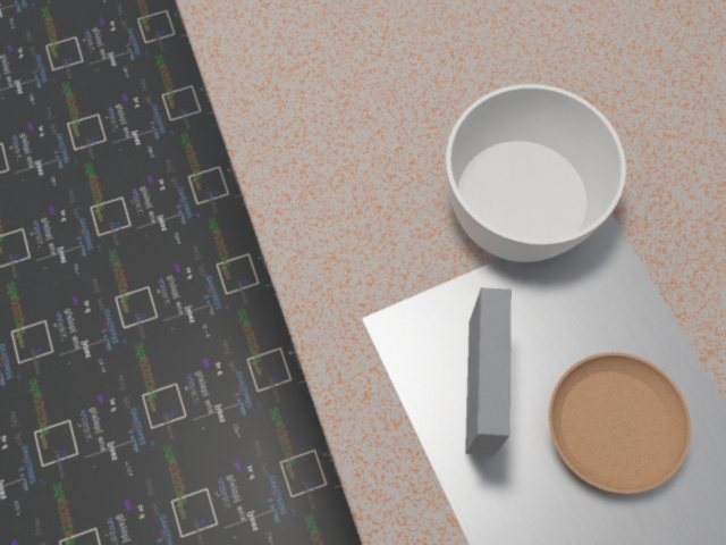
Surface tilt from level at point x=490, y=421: 0 degrees
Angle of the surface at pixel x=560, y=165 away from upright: 89 degrees
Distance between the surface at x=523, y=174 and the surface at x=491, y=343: 24.2 cm
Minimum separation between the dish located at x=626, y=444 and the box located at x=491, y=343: 4.7 cm
